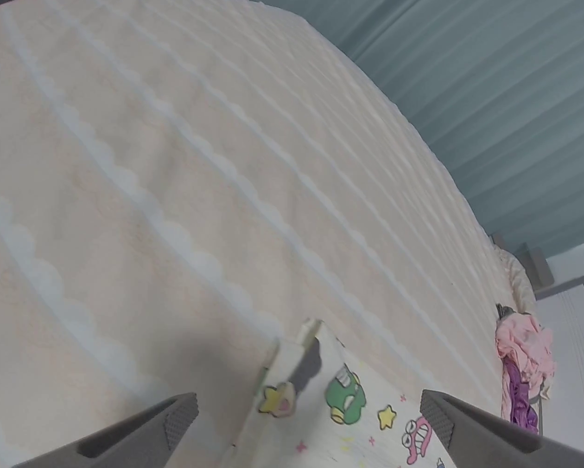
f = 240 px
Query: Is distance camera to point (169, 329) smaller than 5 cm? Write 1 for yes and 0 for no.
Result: 0
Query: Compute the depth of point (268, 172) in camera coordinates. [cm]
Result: 23.6 cm
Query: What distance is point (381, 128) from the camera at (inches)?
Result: 22.6 in
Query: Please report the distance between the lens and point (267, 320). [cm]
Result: 16.0 cm
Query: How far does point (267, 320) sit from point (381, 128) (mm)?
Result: 580 mm
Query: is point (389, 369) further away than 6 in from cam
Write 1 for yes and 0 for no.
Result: 1
